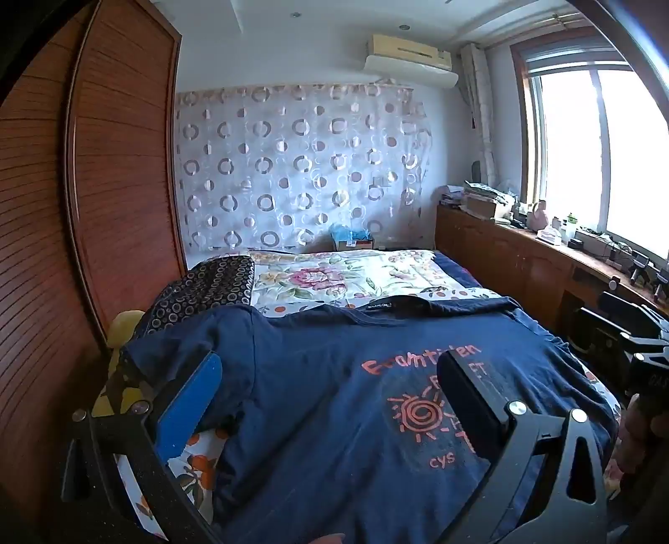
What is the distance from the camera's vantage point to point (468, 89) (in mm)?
1429

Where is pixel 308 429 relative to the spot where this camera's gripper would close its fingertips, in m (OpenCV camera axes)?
(-0.018, 0.100, 0.079)

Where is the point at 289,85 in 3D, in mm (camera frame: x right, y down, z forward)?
(-282, -1427, 1469)

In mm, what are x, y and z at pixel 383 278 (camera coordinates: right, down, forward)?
(248, -17, 1146)

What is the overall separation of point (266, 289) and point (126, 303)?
0.559 m

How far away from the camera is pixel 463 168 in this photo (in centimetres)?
186.9

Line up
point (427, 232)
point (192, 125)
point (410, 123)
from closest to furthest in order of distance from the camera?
point (192, 125) < point (410, 123) < point (427, 232)

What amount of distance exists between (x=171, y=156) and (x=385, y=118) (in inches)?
60.32

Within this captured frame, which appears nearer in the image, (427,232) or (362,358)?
(362,358)

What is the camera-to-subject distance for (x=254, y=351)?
27.2 cm

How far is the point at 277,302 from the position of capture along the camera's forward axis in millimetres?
936

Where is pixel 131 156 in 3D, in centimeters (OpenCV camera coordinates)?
(-66.5, -42.6, 60.7)

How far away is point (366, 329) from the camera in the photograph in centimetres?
36.3

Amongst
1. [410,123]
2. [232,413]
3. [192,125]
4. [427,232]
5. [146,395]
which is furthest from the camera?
[427,232]

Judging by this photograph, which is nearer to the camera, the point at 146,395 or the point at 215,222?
the point at 146,395

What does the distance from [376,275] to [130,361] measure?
105.1 centimetres

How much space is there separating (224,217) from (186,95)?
3.470 feet

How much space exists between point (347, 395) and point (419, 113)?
2.138m

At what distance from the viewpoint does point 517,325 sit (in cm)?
36.3

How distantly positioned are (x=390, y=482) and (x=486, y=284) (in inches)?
65.91

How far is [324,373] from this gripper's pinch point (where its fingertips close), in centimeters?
16.1

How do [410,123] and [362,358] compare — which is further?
[410,123]

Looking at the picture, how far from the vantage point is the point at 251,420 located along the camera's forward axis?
207 millimetres

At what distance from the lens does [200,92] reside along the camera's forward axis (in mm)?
1348

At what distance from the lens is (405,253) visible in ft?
4.762

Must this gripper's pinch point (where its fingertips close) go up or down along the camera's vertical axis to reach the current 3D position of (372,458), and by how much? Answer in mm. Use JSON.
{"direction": "down", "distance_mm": 117}

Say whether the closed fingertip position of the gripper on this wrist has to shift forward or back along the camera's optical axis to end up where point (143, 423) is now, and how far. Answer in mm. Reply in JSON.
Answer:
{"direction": "back", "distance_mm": 78}
